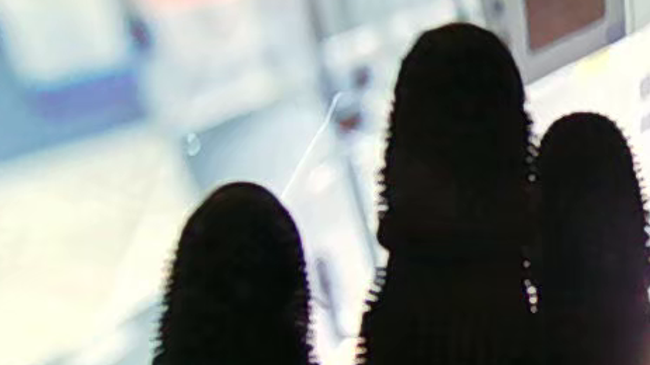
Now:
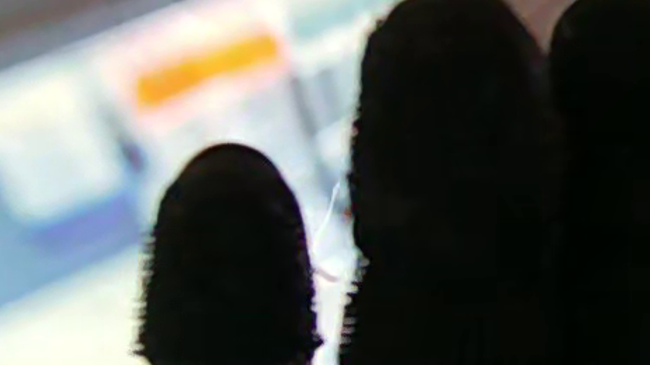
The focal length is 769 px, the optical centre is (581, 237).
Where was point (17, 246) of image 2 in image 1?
[18, 106]
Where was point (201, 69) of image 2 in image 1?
out of view
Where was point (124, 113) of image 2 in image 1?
out of view
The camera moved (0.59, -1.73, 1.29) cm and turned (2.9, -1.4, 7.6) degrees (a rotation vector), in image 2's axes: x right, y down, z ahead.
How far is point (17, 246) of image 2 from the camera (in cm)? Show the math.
Match in image 1: (18, 106)
Lens distortion: too large to triangulate
Estimated depth ≈ 51.2 cm
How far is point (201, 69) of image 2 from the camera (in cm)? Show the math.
Match in image 1: out of view, so can't triangulate
Estimated depth ≈ 58.5 cm
